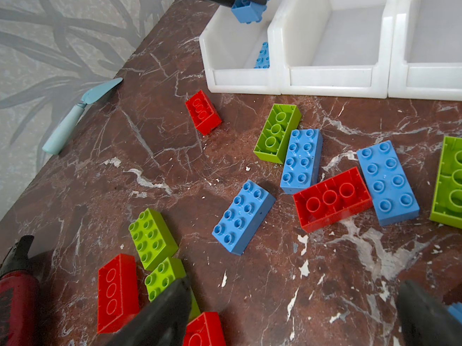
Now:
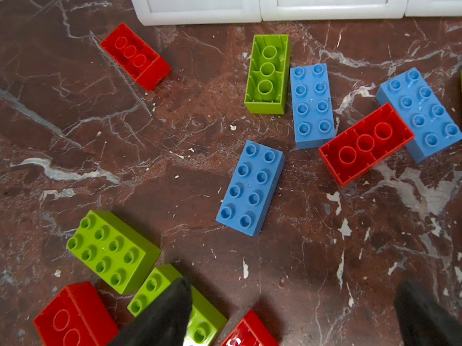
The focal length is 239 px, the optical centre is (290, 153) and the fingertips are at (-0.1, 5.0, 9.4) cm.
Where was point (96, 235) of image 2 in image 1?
[144, 224]
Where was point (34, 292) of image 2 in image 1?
[107, 255]
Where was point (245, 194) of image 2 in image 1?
[234, 219]
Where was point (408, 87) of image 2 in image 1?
[378, 156]
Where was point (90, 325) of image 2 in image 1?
[122, 284]
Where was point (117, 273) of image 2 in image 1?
[146, 253]
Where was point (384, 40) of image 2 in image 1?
[379, 114]
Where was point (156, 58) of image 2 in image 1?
[211, 114]
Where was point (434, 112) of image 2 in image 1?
[394, 181]
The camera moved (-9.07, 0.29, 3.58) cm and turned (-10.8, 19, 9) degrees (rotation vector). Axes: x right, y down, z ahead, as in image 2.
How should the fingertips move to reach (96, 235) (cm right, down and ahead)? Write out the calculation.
Same point in image 1: (144, 224)
Lens distortion: small
Corrected for the turn = (144, 224) rotated by (10.8, -19, -9) degrees = (31, 225)
Parallax in x = 31 - 96 = -65 px
Pixels from centre = 31 - 290 = -259 px
Depth = (focal length × move right - pixels from centre × move ahead) / parallax = (239 × (-9.07) - (-259) × 3.58) / (-65) = (-2167.73 - (-927.22)) / (-65) = -1240.51 / (-65) = 19.1 cm
Right of the camera ≈ -15.5 cm
Down from the camera ≈ 6.1 cm
Offset = (right, down, depth) - fingertips = (-15.5, 6.1, 19.1) - (-0.1, 5.0, 9.4) = (-15.4, 1.1, 9.7) cm
Between the fingers? no
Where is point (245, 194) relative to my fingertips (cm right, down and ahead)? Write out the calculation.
Same point in image 1: (234, 219)
Lens distortion: small
Corrected for the turn = (234, 219) rotated by (10.8, -19, -9) degrees = (153, 193)
Parallax in x = 153 - 245 = -92 px
Pixels from centre = 153 - 290 = -137 px
Depth = (focal length × move right - pixels from centre × move ahead) / parallax = (239 × (-9.07) - (-137) × 3.58) / (-92) = (-2167.73 - (-490.46)) / (-92) = -1677.27 / (-92) = 18.2 cm
Right of the camera ≈ -3.4 cm
Down from the camera ≈ 2.9 cm
Offset = (right, down, depth) - fingertips = (-3.4, 2.9, 18.2) - (-0.1, 5.0, 9.4) = (-3.3, -2.1, 8.8) cm
Between the fingers? no
